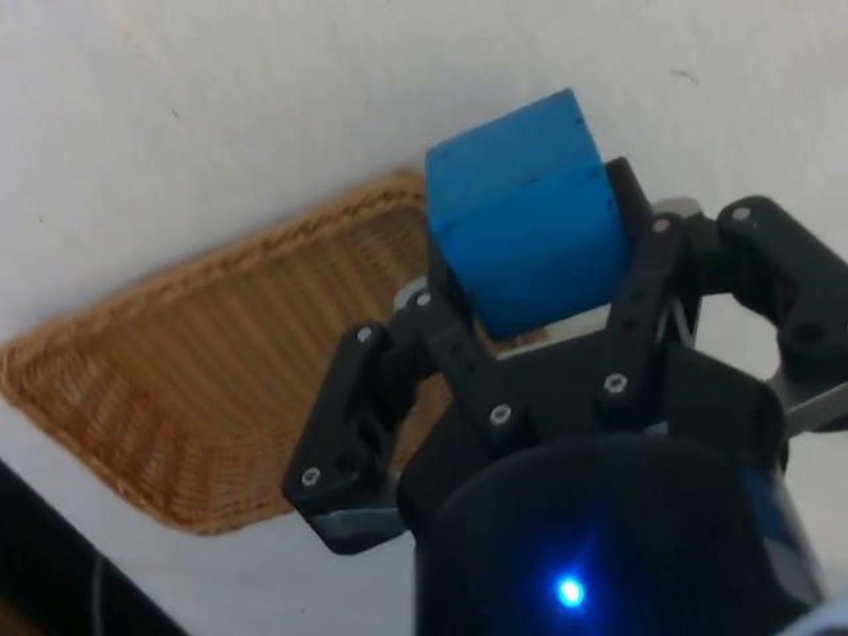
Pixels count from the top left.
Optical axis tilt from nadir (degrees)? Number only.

38

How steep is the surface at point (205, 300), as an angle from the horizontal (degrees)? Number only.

1

